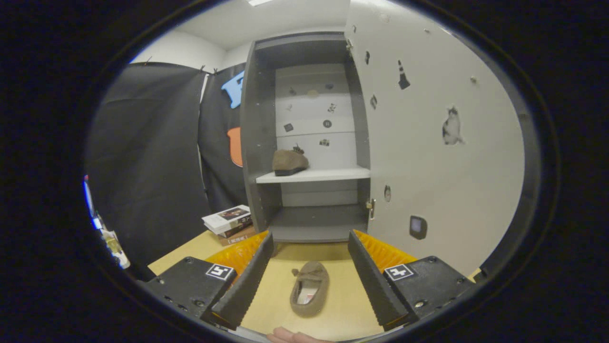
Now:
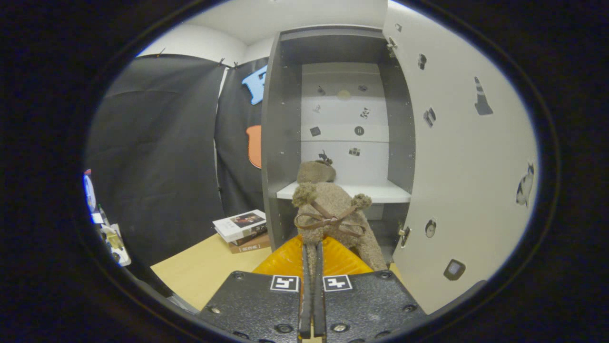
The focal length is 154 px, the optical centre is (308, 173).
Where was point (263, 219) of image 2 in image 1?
[248, 211]
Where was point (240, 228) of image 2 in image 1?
[228, 221]
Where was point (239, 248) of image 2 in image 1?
[227, 241]
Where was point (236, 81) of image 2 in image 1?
[216, 87]
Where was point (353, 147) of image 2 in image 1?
[323, 138]
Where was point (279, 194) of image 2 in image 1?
[258, 179]
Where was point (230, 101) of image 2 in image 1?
[211, 106]
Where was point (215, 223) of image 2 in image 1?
[204, 218]
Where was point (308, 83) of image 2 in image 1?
[280, 85]
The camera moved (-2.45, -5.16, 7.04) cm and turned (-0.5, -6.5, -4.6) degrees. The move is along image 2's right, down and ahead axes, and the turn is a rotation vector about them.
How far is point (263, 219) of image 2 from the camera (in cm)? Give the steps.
Match in image 1: (248, 211)
Lens distortion: too large to triangulate
Depth by eye: about 62.8 cm
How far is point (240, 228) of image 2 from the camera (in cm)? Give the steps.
Match in image 1: (228, 221)
Lens distortion: too large to triangulate
Depth by eye: about 53.2 cm
